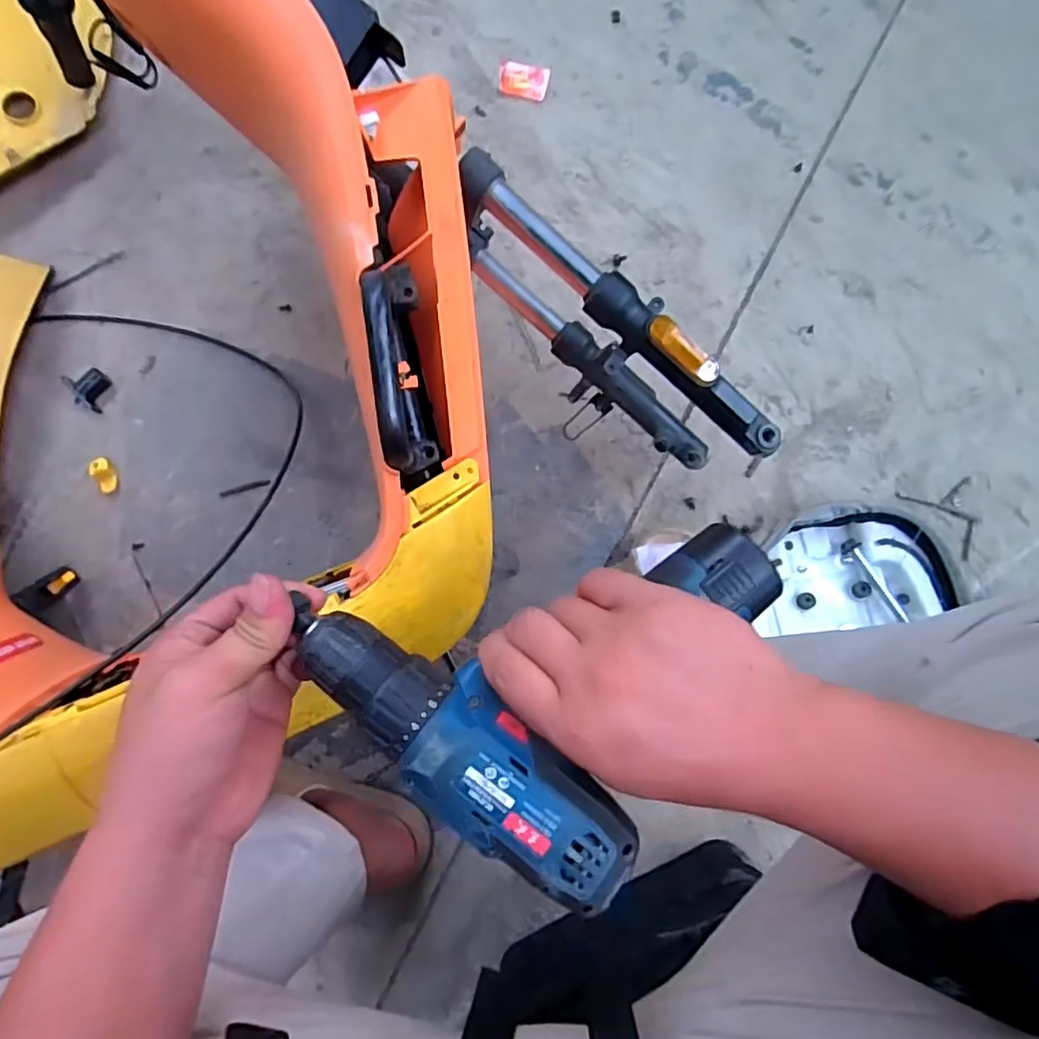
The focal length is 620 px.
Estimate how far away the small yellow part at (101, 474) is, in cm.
75.1
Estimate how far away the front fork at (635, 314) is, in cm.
59.4
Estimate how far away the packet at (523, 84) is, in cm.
81.3
